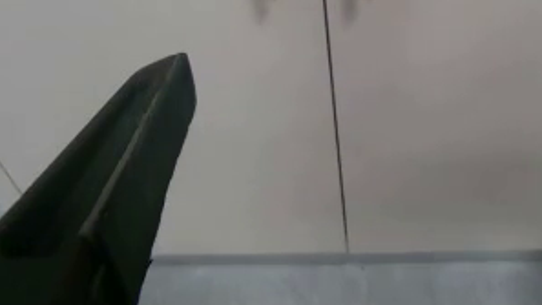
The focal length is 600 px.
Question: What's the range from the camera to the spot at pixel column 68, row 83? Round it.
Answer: 64 centimeters

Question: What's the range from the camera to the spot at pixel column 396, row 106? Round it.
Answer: 62 centimeters

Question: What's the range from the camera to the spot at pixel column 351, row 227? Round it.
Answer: 79 centimeters

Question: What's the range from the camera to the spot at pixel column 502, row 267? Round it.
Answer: 89 centimeters

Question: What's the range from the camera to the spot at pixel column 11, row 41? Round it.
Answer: 60 centimeters

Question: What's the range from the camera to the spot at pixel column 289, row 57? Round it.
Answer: 58 centimeters

